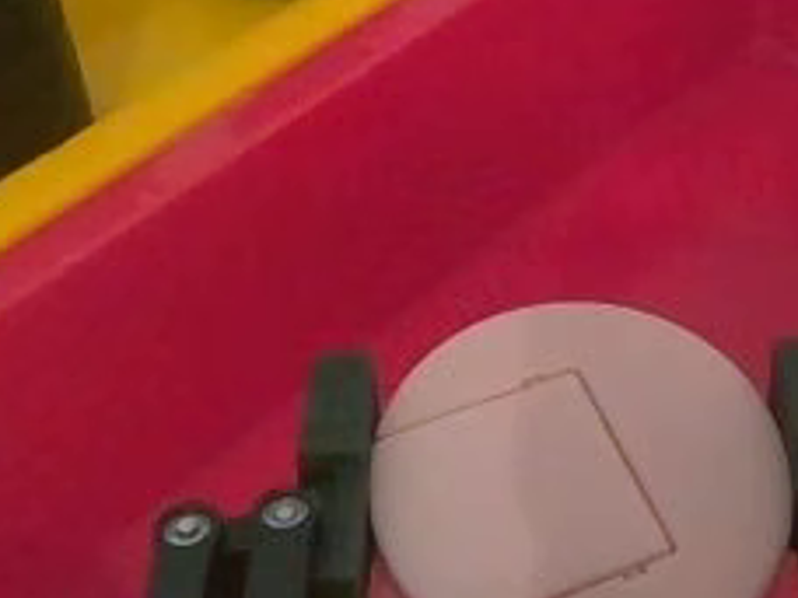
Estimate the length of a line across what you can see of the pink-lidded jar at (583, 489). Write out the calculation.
Real size ≈ 4.5 cm
Endpoints: (372, 489), (789, 489)
Apparent size = 789 − 372 = 417 px
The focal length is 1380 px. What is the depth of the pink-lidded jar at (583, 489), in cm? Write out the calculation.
Depth = focal length × real size / apparent size = 1380 × 4.5 / 417 = 14.9 cm
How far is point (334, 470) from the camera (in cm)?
14.9
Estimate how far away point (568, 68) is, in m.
0.266
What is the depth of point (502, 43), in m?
0.247
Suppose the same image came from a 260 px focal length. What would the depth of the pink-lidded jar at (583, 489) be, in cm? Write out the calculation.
Depth = focal length × real size / apparent size = 260 × 4.5 / 417 = 2.8 cm
